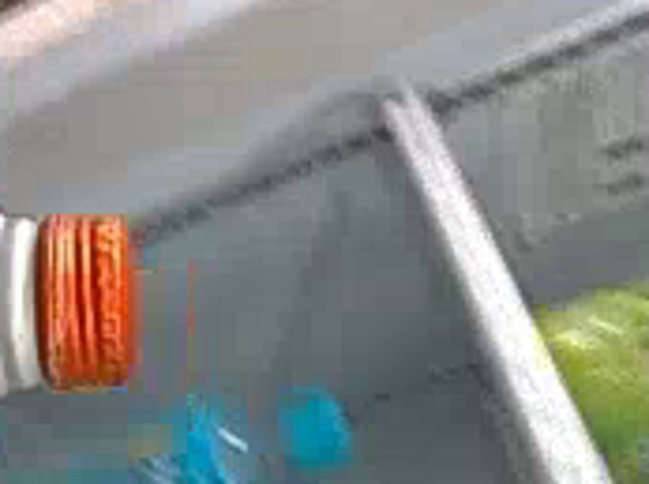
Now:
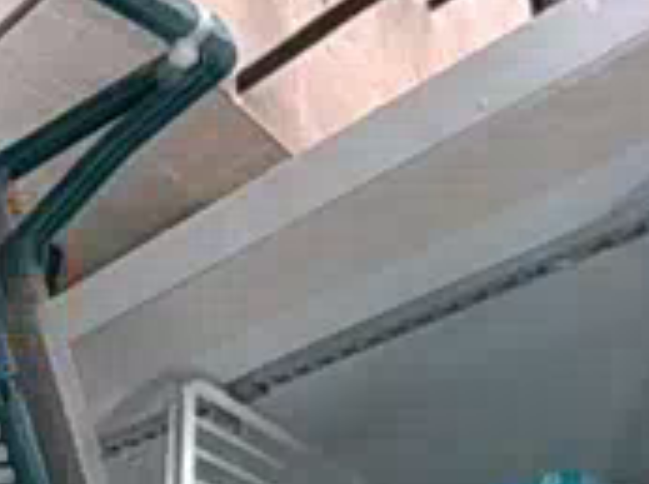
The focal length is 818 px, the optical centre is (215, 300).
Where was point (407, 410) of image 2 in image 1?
hidden
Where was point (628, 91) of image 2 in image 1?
[260, 48]
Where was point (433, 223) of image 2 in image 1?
[92, 161]
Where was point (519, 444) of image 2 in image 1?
[184, 386]
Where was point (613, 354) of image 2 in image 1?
[260, 297]
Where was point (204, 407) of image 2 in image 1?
out of view
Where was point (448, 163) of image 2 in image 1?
[104, 102]
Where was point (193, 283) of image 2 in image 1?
out of view
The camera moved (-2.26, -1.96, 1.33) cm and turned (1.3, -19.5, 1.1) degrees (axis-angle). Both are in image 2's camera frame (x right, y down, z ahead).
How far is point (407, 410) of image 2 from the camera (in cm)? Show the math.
In image 1: hidden, so can't triangulate
Depth by eye ≈ 43.8 cm
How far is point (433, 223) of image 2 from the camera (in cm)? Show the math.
In image 1: (92, 161)
Lens distortion: small
Corrected for the turn = (92, 161) rotated by (-1.3, 19.5, -1.1) degrees = (371, 179)
Parallax in x = 371 − 433 = -62 px
Pixels from centre = 371 − 215 = 156 px
Depth = (focal length × move right − pixels from centre × move ahead) ÷ parallax = (818 × (-2.26) − 156 × 1.33) ÷ (-62) = (-1848.68 − 207.48) ÷ (-62) = -2056.16 ÷ (-62) = 33.2 cm
